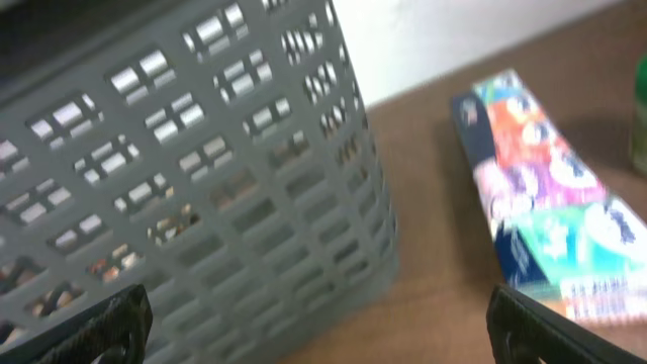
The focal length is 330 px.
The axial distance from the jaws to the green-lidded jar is 16.7 cm.
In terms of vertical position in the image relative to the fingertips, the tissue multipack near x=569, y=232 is further up.
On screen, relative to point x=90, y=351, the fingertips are higher.
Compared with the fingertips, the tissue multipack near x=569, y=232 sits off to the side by 14.5 cm right.
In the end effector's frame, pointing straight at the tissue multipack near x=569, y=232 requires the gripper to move down.
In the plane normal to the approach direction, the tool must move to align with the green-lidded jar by 23.8 cm right and 0.3 cm up.
